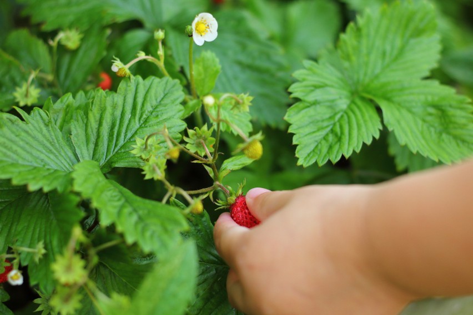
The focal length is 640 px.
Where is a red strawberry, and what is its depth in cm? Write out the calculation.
Pixel: (242, 213)
Endpoints: (235, 198), (251, 227)
Size in the image = √((251 - 235)² + (227 - 198)²) = 33 px
Real size ≈ 1.2 cm
Depth = focal length · real size / size in the image = 640 · 1.2 / 33 = 23.3 cm
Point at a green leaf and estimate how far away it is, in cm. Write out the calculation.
Pixel: (130, 211)
Endpoints: (73, 173), (177, 243)
Size in the image = √((177 - 73)² + (243 - 173)²) = 125 px
Real size ≈ 4.3 cm
Depth = focal length · real size / size in the image = 640 · 4.3 / 125 = 22.0 cm
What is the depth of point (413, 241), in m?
0.184
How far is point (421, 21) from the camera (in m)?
0.333
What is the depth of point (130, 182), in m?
0.301
